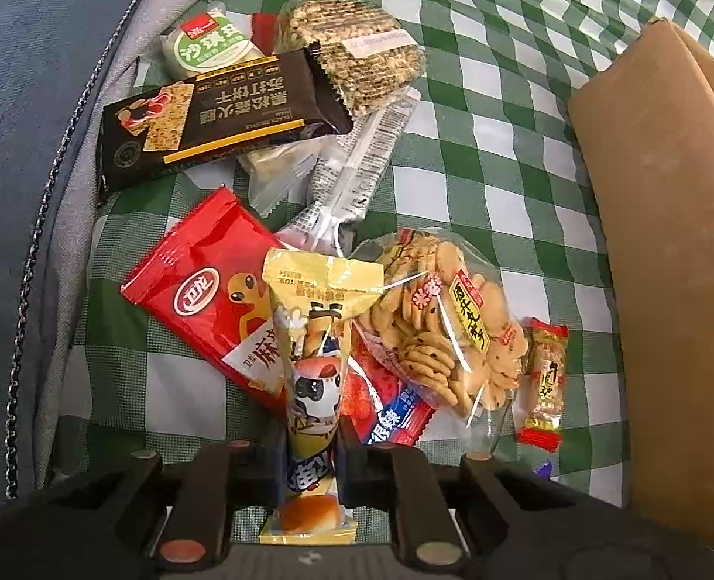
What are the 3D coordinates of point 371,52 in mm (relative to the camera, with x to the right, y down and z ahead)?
(11, -135, 220)

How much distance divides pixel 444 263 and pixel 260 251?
7.8 centimetres

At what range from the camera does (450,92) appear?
27.5cm

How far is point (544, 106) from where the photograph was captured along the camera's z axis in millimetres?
305

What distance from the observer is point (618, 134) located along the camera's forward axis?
0.263 metres

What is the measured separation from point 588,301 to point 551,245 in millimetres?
44

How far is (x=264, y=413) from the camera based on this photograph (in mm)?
164

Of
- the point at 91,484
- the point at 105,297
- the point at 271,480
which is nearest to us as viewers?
the point at 91,484

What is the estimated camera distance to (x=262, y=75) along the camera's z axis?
0.172m

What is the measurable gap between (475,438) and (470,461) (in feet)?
0.403

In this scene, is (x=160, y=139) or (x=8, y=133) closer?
(x=8, y=133)

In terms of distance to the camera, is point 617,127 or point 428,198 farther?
point 617,127

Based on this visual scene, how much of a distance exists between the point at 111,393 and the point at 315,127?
135 mm

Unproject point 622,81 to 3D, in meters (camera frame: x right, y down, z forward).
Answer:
(0.201, -0.157, 0.253)

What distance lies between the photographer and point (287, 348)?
0.425 ft

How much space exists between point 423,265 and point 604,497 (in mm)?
193

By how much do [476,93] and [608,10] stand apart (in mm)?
323

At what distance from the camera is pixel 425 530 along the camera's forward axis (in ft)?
0.208

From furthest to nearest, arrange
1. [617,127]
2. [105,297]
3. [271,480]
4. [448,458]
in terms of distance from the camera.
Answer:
[617,127], [448,458], [105,297], [271,480]

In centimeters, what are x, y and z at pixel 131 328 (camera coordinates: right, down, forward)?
(-8.6, 1.4, 15.1)

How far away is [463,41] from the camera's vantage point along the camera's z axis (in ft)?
0.974

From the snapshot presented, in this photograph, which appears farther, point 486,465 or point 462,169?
point 462,169

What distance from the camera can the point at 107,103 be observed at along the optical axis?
18.9cm
